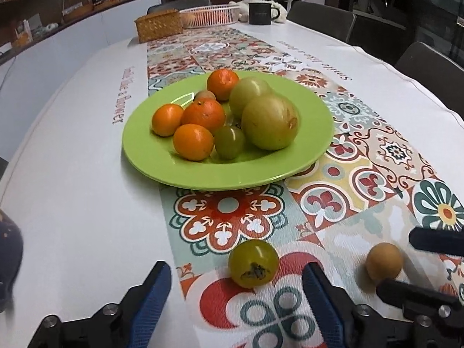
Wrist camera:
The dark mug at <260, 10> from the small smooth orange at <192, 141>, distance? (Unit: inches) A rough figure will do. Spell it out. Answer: Thirty-one inches.
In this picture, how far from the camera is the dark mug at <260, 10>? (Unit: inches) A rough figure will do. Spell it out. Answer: Twenty-three inches.
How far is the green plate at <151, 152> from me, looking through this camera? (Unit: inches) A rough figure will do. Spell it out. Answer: Seven inches.
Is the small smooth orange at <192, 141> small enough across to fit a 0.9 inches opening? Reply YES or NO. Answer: NO.
